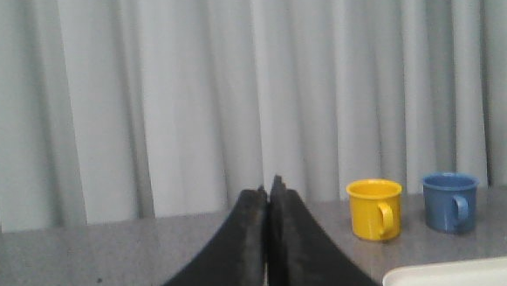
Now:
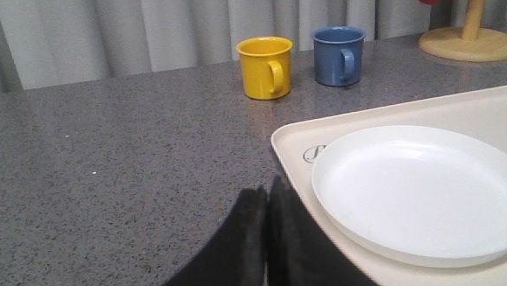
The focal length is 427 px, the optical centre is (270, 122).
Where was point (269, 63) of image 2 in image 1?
[378, 205]
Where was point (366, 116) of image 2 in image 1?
[486, 267]
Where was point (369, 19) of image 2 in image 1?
[481, 166]
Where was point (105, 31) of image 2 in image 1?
[229, 169]
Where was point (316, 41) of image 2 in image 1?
[426, 186]
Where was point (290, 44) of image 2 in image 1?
[399, 187]
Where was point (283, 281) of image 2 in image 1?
on the gripper
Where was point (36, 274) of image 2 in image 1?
out of view
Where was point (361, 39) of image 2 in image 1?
[474, 186]
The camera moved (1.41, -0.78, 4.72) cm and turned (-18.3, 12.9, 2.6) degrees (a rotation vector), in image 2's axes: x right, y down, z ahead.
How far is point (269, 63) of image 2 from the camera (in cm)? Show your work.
Same point in image 1: (378, 205)
Lens distortion: small
Corrected for the turn = (378, 205) rotated by (18.3, -12.9, -2.6) degrees = (279, 64)
Shift in x = 279 - 269 = 10 px
Pixels from centre = 279 - 270 = 9 px
Depth = (focal length * move right - pixels from centre * move ahead) / shift = (427 * 1.41 - 9 * 4.72) / 10 = (602.07 - 42.48) / 10 = 559.59 / 10 = 56.0 cm
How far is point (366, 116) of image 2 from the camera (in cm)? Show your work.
Same point in image 1: (486, 267)
Lens distortion: small
Corrected for the turn = (486, 267) rotated by (18.3, -12.9, -2.6) degrees = (371, 113)
Shift in x = 371 - 366 = 5 px, too small to triangulate
Depth ≈ 51.1 cm
